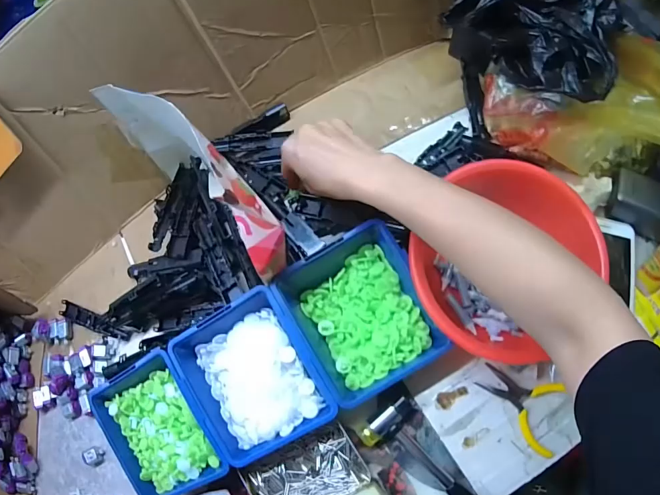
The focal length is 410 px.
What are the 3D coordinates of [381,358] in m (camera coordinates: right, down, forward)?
(0.048, 0.103, 0.370)

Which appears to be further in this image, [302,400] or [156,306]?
[156,306]

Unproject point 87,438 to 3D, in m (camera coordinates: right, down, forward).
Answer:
(-0.314, 0.232, 0.416)

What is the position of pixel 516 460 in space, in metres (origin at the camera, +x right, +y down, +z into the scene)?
(0.189, 0.213, 0.344)

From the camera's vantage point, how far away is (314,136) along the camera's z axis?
362 mm

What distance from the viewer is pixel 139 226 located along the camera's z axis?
0.498 m

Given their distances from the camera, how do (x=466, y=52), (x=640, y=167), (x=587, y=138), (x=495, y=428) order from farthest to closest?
1. (x=466, y=52)
2. (x=640, y=167)
3. (x=495, y=428)
4. (x=587, y=138)

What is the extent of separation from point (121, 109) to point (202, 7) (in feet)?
0.439

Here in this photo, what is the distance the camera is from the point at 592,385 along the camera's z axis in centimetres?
19.8

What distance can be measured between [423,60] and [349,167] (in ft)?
0.908

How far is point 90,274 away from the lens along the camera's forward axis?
487 millimetres

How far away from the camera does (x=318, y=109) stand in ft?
1.689

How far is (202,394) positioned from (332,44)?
42.6 cm

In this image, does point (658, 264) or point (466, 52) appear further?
point (466, 52)

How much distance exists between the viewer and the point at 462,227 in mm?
276

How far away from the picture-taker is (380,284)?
38.8cm

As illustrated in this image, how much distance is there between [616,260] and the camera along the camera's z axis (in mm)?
502

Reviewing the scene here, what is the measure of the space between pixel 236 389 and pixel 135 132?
1.007 feet

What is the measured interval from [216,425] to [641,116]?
511 mm

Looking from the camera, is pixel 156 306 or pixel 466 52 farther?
pixel 466 52

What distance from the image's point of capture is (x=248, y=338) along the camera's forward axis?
0.386m

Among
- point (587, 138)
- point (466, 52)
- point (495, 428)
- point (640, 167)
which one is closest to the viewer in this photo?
point (587, 138)

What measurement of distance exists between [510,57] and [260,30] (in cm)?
29.0
